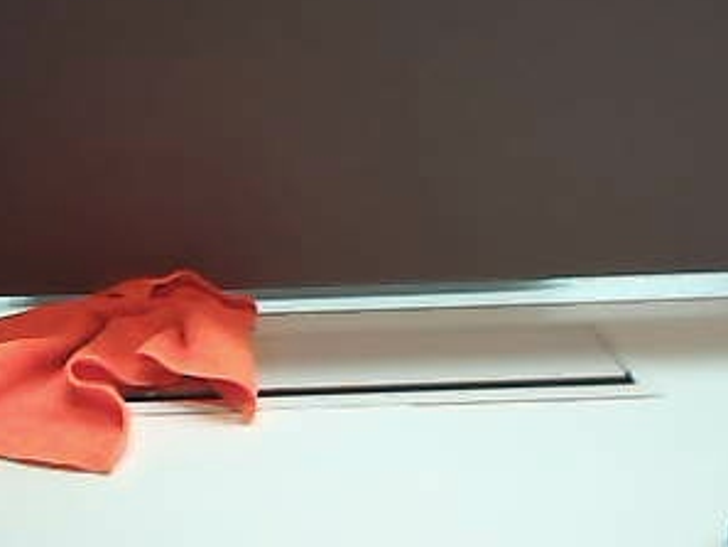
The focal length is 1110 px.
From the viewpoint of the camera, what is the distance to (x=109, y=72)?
0.67m

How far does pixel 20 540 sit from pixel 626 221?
1.434 feet

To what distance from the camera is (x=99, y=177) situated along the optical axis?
0.69m

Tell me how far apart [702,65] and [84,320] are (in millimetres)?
404

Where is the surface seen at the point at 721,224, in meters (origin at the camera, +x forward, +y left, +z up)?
(0.737, -0.232, 0.031)

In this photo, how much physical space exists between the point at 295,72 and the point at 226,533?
30.9 centimetres

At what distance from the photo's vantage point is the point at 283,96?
68.2 centimetres

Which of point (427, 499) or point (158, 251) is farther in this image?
point (158, 251)

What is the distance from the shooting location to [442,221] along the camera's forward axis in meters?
0.72

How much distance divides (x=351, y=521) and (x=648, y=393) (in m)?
0.21

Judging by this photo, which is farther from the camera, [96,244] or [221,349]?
[96,244]

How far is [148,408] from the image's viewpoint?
59.8cm

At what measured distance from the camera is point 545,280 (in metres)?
0.74

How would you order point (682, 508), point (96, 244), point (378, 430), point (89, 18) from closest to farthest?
1. point (682, 508)
2. point (378, 430)
3. point (89, 18)
4. point (96, 244)

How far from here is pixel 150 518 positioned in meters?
0.49

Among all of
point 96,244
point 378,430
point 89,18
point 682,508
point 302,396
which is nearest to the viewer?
point 682,508

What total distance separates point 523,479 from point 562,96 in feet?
0.89

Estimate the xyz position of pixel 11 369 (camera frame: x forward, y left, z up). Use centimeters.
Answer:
(59.9, 19.3, -5.2)

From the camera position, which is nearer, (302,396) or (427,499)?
(427,499)

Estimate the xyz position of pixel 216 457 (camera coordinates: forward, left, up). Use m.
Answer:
(0.544, 0.073, -0.091)

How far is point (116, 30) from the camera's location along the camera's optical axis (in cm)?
65.9

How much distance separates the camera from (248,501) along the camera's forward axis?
504 millimetres
